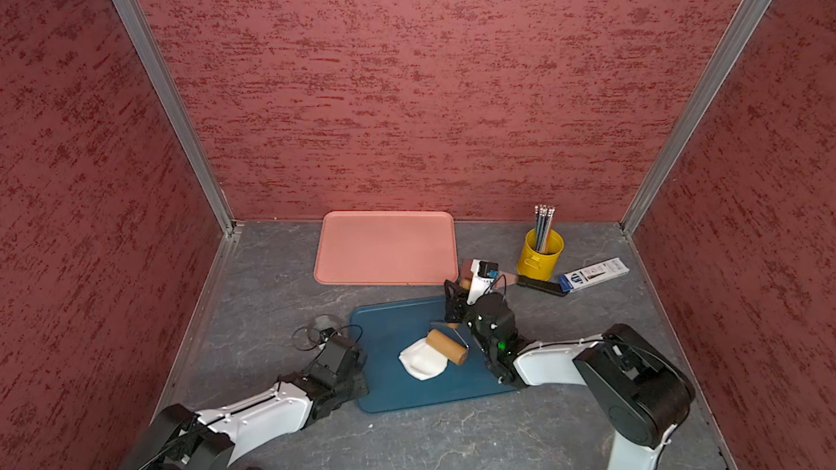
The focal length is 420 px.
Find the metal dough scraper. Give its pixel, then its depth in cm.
(556, 287), 107.9 cm
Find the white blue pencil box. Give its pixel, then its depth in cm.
(579, 279), 109.6 cm
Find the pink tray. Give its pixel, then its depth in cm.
(353, 247), 117.9 cm
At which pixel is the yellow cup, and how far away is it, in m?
(534, 265), 1.042 m
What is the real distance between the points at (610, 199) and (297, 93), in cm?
89.3
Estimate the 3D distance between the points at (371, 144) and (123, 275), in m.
0.614
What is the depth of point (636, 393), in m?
0.509
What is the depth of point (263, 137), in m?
1.051
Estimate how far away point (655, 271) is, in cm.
115.3
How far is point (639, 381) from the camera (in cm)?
52.7
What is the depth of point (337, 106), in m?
0.978
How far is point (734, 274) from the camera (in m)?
0.871
